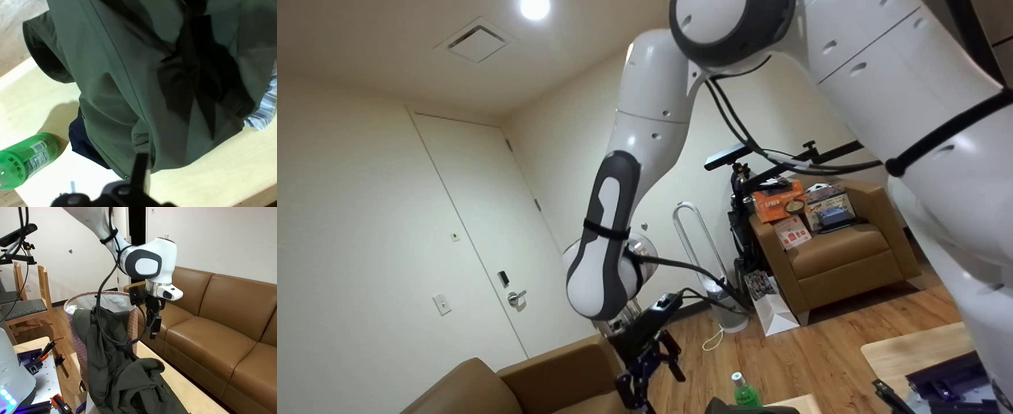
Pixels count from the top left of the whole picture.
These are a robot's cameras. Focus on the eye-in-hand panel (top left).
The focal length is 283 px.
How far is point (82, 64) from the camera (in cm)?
26.1
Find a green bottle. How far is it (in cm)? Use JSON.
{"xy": [24, 162], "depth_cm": 46.8}
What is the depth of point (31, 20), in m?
0.469
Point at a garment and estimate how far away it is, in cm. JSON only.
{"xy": [165, 92], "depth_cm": 29.5}
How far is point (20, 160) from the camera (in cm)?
46.4
